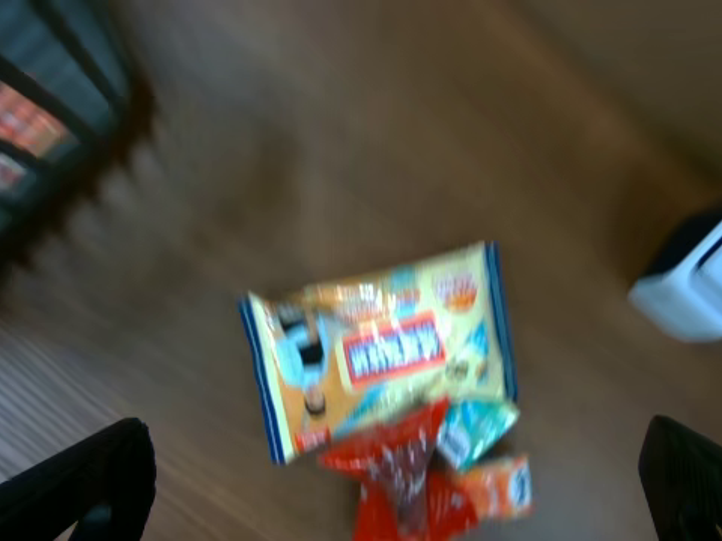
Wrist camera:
Question: Estimate the distance between the camera and point (x=400, y=123). Report lengths in millimeters. Digits only.
Answer: 460

Question: Estimate the distance between the camera and point (x=579, y=281). Report lengths in millimeters. Digits only.
Answer: 475

Question: Estimate the distance between the camera and point (x=650, y=193). Report lengths in millimeters. Digits only.
Answer: 490

Question: Estimate the distance between the camera and point (x=86, y=293). Report lengths in millimeters. Digits only.
Answer: 418

Question: Estimate the distance between the camera and point (x=239, y=21). Report lengths in millimeters. Digits only.
Answer: 446

Question: Estimate the distance between the camera and point (x=461, y=457). Report lengths in millimeters. Digits only.
Answer: 424

